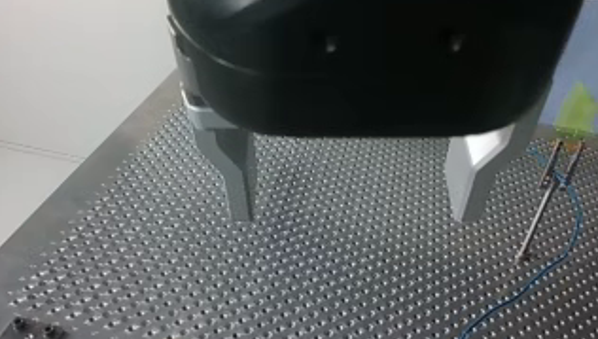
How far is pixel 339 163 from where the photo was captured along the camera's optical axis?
2.834 ft

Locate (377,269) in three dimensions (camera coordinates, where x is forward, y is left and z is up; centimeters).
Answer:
(67.8, -9.3, -11.9)

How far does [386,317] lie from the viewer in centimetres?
61.8

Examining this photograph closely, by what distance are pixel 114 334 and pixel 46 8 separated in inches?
53.42

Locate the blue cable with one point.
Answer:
(496, 307)

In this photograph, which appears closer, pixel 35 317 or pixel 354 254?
pixel 35 317

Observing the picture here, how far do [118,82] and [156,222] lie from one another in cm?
114.0

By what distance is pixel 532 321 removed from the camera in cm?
63.4

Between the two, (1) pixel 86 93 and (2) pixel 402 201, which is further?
(1) pixel 86 93

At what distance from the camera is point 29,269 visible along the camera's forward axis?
0.62 m

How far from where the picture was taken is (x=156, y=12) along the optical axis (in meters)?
1.59

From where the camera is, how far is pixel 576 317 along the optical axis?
0.65m

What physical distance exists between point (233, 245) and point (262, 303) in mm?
99

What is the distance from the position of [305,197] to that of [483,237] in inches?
9.53

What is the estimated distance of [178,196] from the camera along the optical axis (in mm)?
757

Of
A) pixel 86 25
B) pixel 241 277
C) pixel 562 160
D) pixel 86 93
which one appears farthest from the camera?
pixel 86 93

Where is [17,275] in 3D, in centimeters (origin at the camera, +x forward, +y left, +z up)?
(61.6, 29.9, -11.3)

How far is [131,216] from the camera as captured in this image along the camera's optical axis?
71.4 cm
